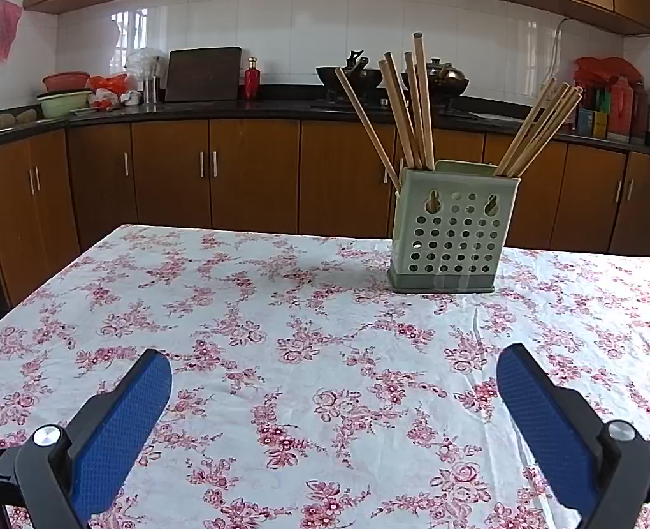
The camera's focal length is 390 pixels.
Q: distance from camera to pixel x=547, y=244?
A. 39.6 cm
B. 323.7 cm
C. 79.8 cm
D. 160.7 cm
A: D. 160.7 cm
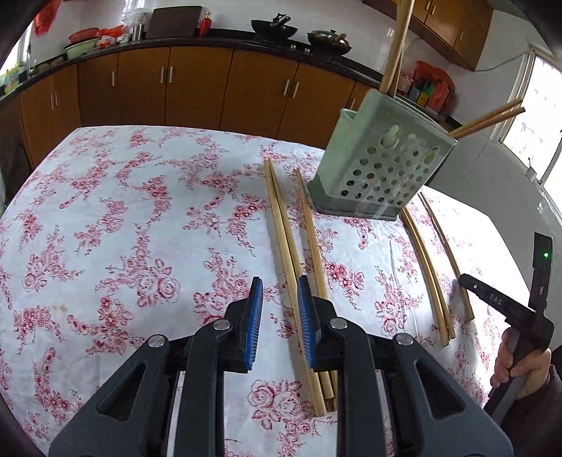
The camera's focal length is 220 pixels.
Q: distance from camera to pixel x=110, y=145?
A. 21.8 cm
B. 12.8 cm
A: A. 21.8 cm
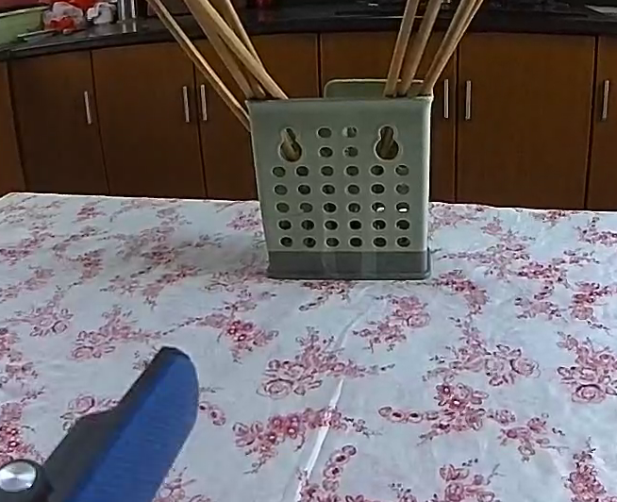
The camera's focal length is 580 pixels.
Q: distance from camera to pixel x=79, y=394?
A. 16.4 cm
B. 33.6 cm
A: B. 33.6 cm
